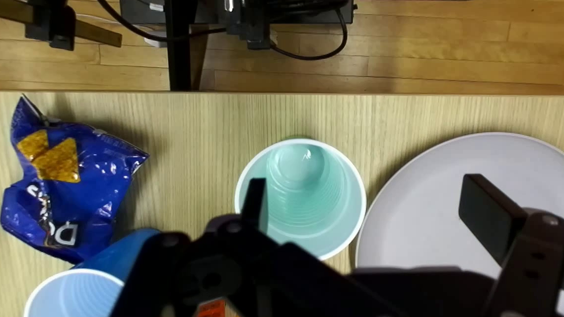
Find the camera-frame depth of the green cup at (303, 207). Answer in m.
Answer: 0.33 meters
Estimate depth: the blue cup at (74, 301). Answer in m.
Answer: 0.32 meters
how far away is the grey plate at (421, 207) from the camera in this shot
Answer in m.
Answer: 0.38 meters
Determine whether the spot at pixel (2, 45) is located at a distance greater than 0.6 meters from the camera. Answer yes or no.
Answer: yes
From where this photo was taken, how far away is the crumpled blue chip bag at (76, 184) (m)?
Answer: 0.34 meters
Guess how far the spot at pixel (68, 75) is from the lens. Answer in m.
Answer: 1.16 meters
